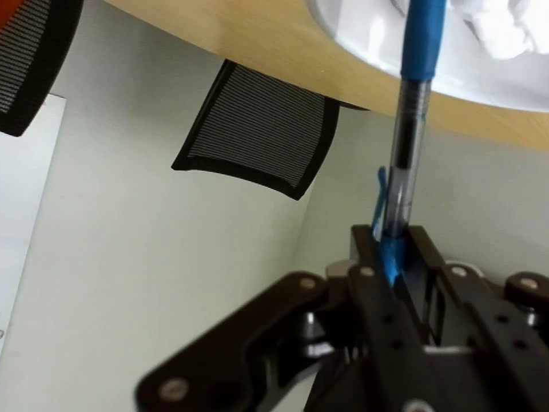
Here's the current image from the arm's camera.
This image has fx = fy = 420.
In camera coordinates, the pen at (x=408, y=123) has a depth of 0.14 metres.
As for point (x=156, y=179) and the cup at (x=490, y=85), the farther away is point (x=156, y=179).
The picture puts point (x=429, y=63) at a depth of 0.13 metres.
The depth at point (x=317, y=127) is 1.28 metres.
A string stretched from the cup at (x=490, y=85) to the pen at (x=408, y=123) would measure 0.07 metres.
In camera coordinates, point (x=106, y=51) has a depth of 1.41 metres.
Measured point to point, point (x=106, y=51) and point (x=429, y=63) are 1.48 metres apart.
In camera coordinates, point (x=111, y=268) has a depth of 1.62 metres.
